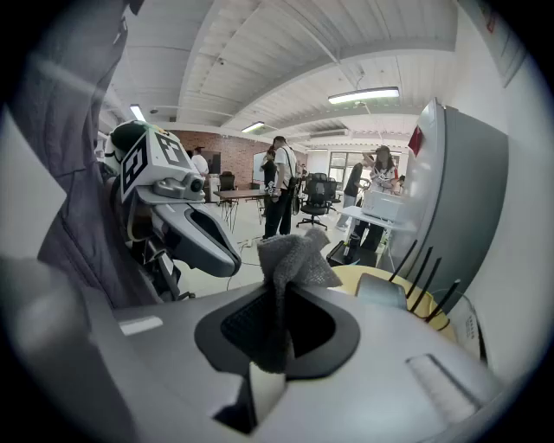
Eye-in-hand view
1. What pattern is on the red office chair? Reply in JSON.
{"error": "the office chair is black, not red"}
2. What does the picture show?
A fisheye view of a bright, white-ceilinged workspace with several people standing around, a black office chair, tables, and robotic equipment in the foreground.
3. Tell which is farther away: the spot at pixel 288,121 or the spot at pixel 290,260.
the spot at pixel 288,121
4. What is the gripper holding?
A piece of grey fabric
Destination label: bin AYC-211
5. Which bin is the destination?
AYC-211
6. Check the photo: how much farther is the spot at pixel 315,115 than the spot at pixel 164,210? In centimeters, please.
approximately 286 cm
